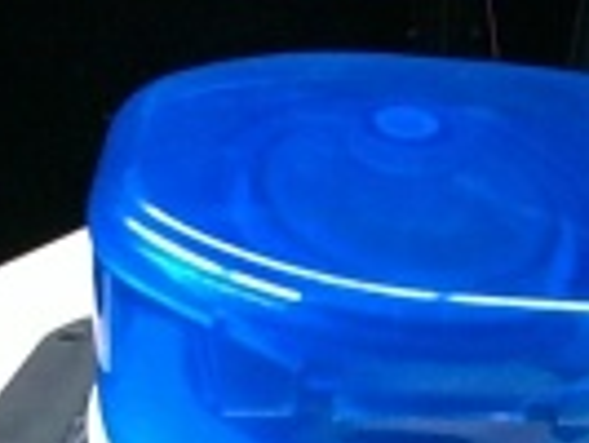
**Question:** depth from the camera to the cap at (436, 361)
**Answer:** 2.4 inches

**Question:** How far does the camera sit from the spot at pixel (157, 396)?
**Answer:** 2.6 inches

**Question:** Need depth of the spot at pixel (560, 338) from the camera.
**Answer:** 2.4 inches

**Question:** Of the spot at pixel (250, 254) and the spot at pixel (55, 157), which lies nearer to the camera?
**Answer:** The spot at pixel (250, 254)

